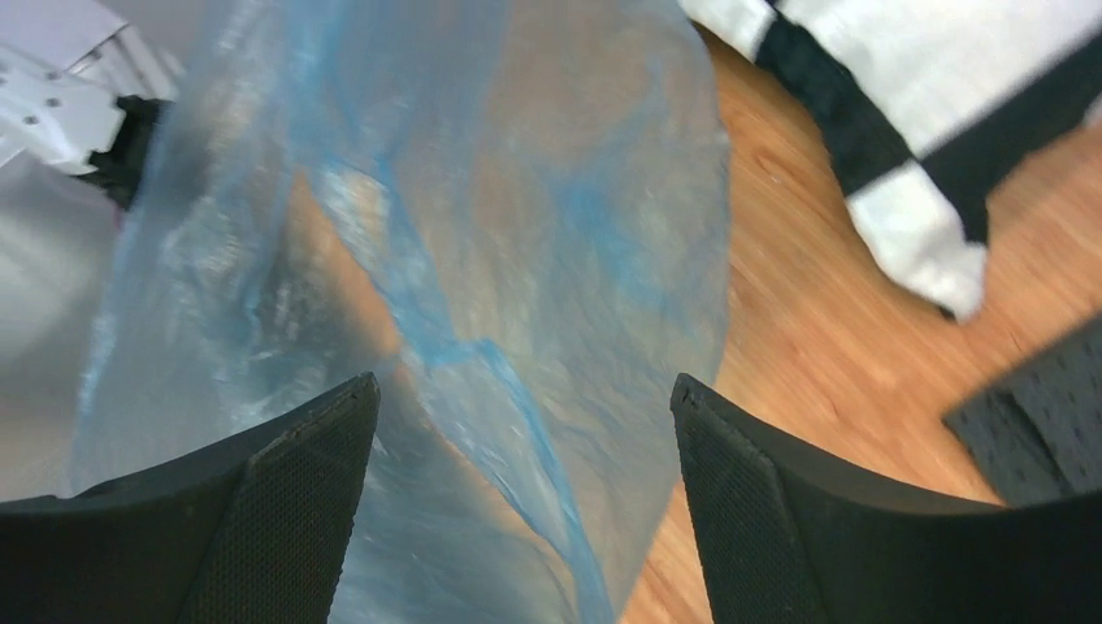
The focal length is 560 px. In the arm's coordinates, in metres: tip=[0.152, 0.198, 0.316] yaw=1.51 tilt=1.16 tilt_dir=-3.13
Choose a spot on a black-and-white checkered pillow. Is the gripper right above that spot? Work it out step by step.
Black-and-white checkered pillow: at (942, 85)
Spot straight below the gripper: (604, 442)
Gap right in the image ≈ 0.217 m
Gap up in the image ≈ 0.199 m
Image right, in the arm's axes = (cos(yaw), sin(yaw)) = (cos(1.51), sin(1.51)) = (0.061, 0.998)
Image up, in the arm's axes = (-sin(yaw), cos(yaw)) = (-0.998, 0.061)
Move = gap right × image right + gap up × image up = 0.217 × (0.061, 0.998) + 0.199 × (-0.998, 0.061) = (-0.185, 0.229) m
New position = tip + move = (0.152, 0.198) + (-0.185, 0.229) = (-0.033, 0.427) m
Distance to move = √((-0.185)² + 0.229²) = 0.294 m
Lined up (within 0.02 m)? 0.294 ≥ 0.02, so no
